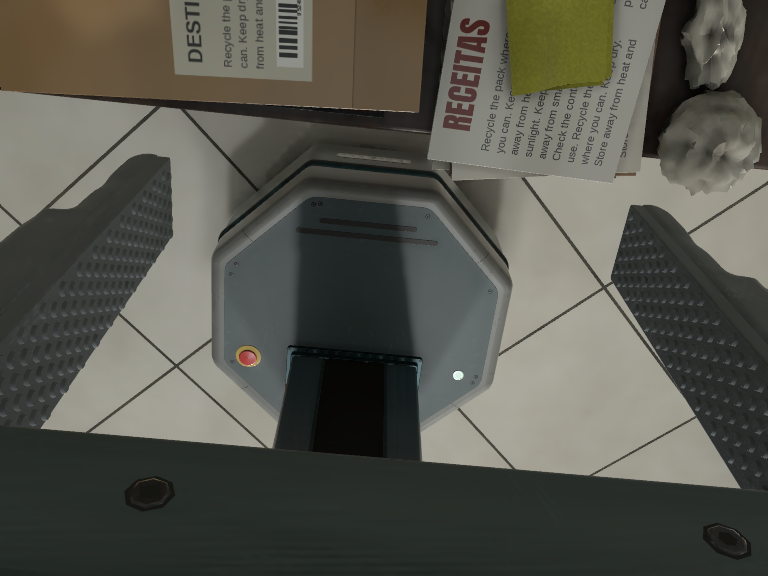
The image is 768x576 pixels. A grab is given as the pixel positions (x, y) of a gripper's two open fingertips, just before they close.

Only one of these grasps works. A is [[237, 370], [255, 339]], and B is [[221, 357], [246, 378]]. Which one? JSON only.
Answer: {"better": "A", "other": "misses"}

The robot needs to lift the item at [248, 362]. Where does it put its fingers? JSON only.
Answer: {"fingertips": [[233, 351], [263, 360]]}

